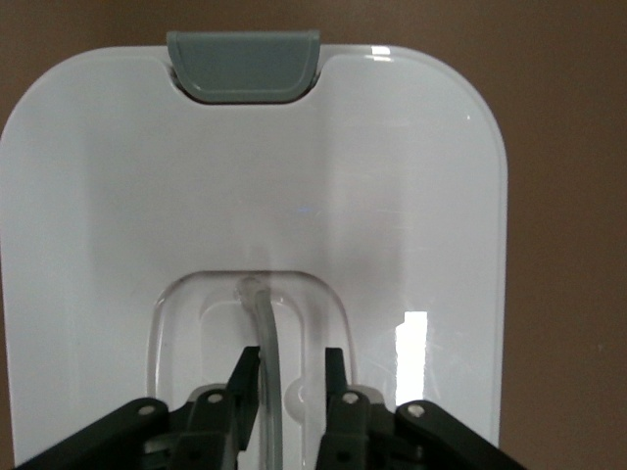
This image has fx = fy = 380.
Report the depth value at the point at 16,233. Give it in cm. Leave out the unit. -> 17.1
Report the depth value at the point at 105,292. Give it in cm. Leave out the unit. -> 17.5
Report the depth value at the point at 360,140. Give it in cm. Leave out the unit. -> 16.5
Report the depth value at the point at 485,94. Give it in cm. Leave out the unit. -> 31.0
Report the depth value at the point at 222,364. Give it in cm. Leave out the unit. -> 18.1
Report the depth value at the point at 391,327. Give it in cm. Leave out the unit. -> 17.4
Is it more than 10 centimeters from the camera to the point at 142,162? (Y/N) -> Y.
